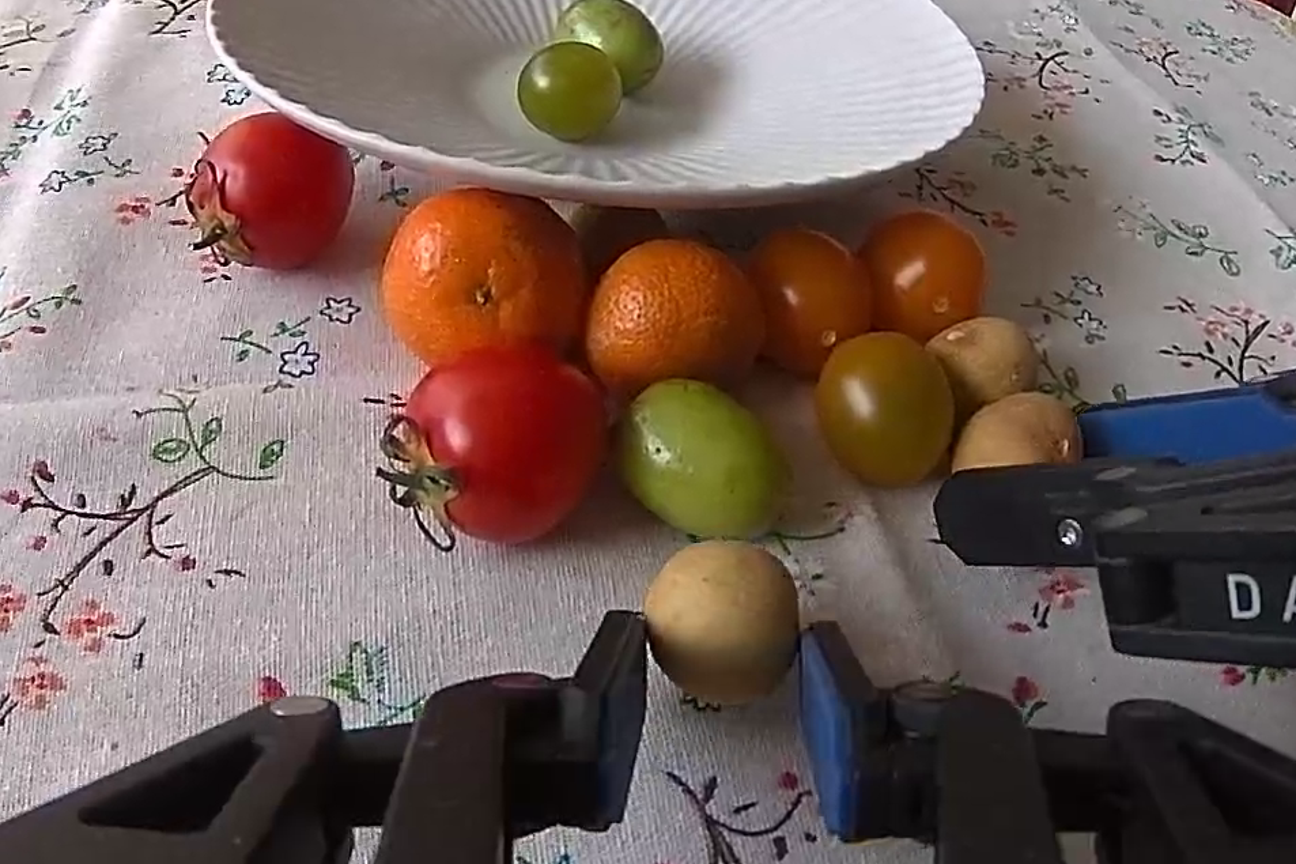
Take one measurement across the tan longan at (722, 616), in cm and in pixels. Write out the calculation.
Physical size: about 2.5 cm
Opposite edges: (710, 542), (737, 703)
Size in pixels = sqrt((737 - 710)^2 + (703 - 542)^2) = 163 px
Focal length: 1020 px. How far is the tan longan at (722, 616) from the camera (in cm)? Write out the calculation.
Distance from the camera = focal length * physical size / size in pixels = 1020 * 2.5 / 163 = 15.6 cm
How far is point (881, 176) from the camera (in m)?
0.207
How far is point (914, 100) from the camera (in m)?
0.258
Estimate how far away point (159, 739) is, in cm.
14.6
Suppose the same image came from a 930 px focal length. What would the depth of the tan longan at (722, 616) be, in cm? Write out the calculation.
Distance from the camera = focal length * physical size / size in pixels = 930 * 2.5 / 163 = 14.3 cm
